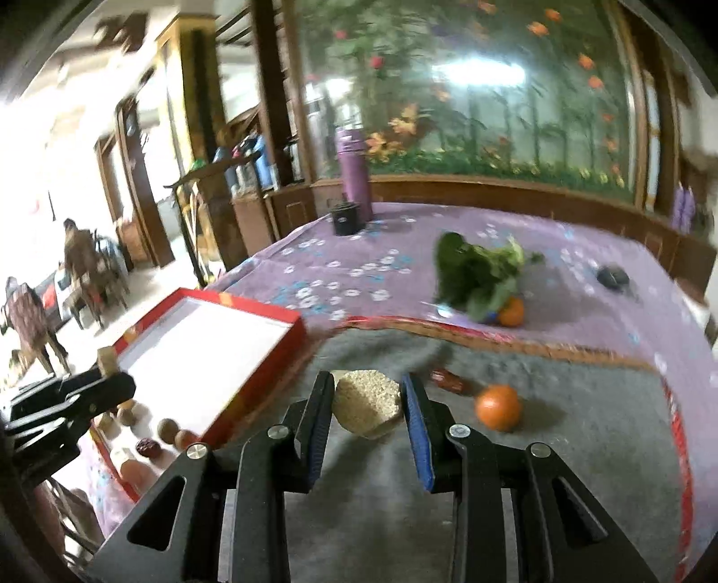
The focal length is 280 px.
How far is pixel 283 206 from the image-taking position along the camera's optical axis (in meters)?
1.464

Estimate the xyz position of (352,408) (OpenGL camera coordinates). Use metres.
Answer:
(-0.006, -0.041, -0.109)

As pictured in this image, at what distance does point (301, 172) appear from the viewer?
1.528 metres

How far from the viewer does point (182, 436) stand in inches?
6.96

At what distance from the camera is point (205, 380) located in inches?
9.75

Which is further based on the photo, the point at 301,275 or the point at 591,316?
the point at 301,275

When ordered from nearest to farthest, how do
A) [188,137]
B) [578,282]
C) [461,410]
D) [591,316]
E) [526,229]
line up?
[461,410] → [591,316] → [578,282] → [526,229] → [188,137]

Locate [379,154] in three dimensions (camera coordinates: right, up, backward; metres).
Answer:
(0.068, 0.783, -1.254)

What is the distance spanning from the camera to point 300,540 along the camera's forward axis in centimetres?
12.4

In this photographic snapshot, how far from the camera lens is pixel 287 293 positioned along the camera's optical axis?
1.294 feet

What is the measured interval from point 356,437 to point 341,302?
0.659 ft

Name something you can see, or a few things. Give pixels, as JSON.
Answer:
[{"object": "bright doorway", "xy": [27, 148]}]

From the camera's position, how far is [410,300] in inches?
13.38

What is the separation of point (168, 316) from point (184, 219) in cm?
83.1

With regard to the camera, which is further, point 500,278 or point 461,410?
point 500,278

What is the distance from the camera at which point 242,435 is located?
7.58 inches

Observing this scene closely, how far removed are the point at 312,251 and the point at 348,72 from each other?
4.064ft

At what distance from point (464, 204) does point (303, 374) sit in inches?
47.47
